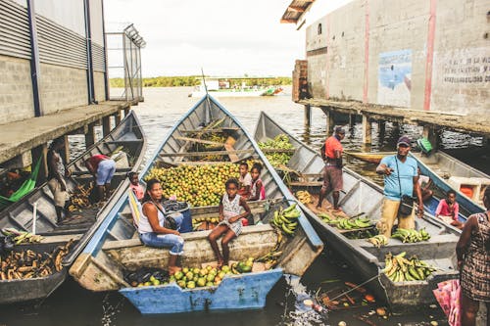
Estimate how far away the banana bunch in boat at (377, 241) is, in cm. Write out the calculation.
Opposite edges: (367, 240), (389, 239)
Real size ≈ 33.0 cm
Size in pixels = √((389 - 367)² + (240 - 239)²) = 22 px
Focal length ≈ 390 px
Distance = focal length × real size / size in pixels = 390 × 33.0 / 22 = 585.0 cm
